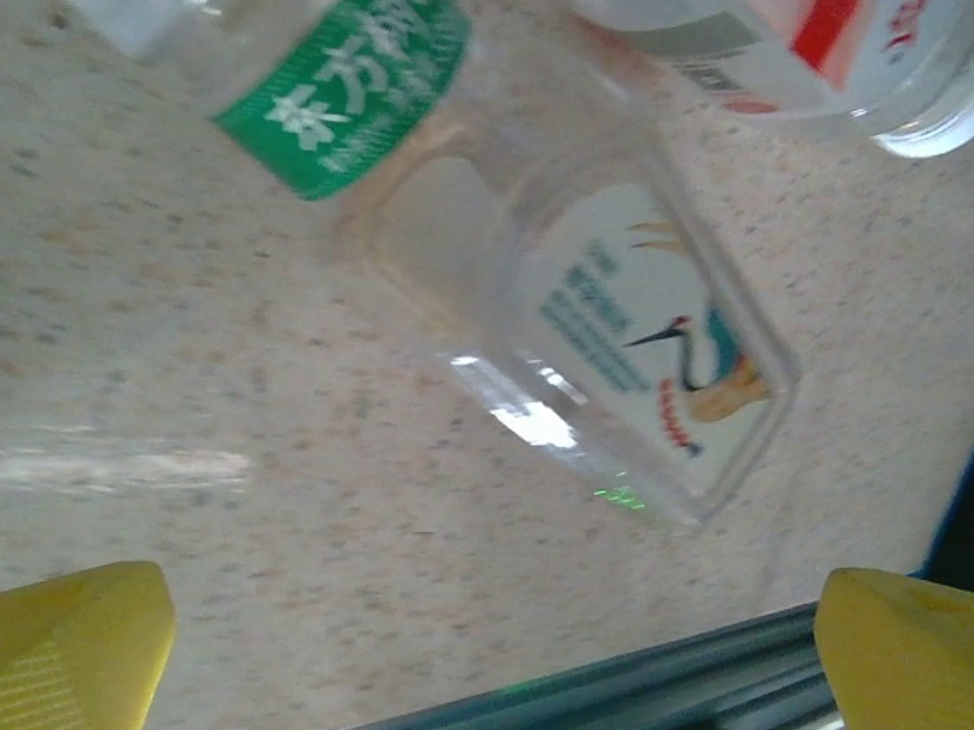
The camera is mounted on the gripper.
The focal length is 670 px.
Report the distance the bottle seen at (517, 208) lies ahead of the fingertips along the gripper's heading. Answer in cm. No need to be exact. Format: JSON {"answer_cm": 3}
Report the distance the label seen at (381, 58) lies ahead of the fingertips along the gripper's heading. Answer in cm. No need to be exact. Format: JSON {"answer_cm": 3}
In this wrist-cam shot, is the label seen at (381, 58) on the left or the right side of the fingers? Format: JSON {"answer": "left"}
